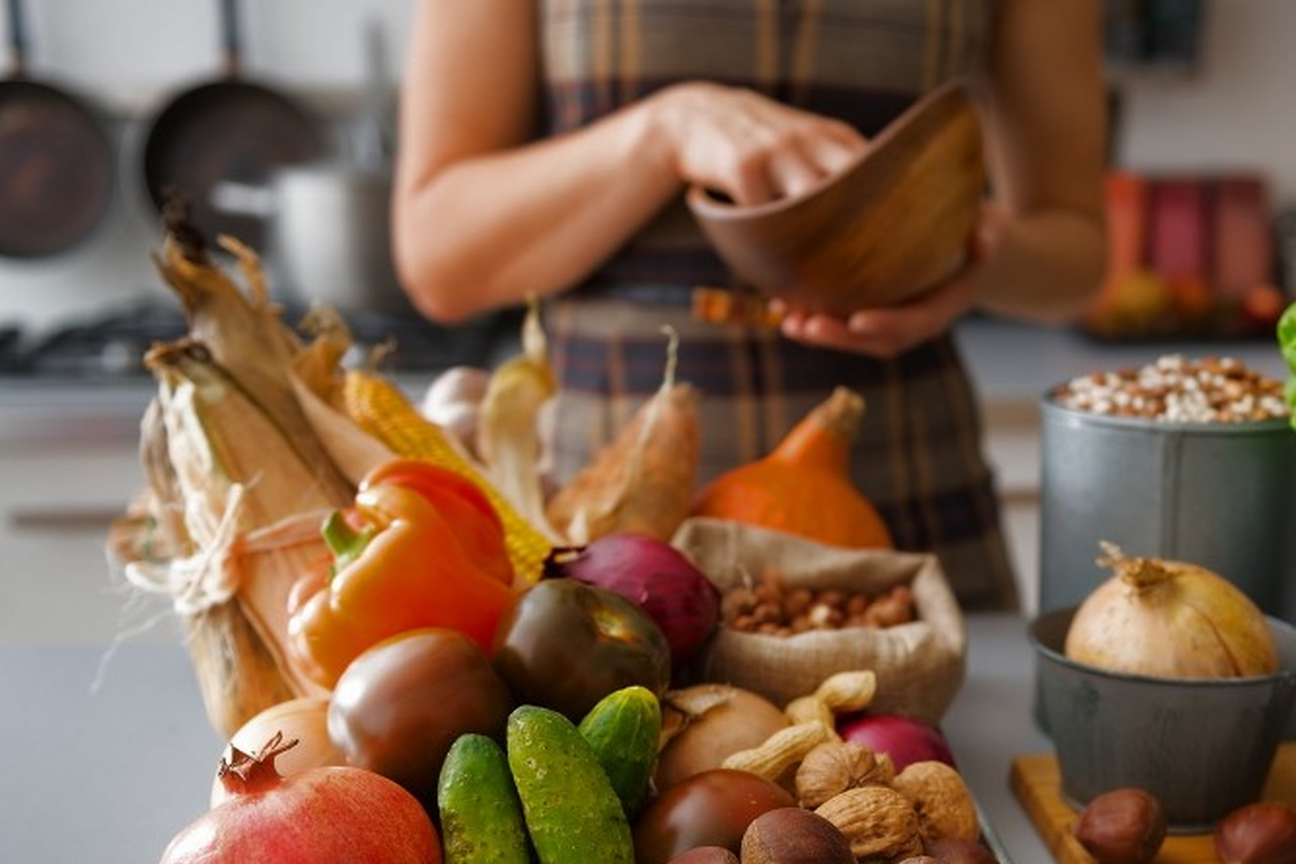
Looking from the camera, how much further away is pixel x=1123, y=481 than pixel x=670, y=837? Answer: 10.1 in
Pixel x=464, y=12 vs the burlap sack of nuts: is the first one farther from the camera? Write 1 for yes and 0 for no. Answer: 1
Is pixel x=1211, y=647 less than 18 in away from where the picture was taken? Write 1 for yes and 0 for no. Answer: 0
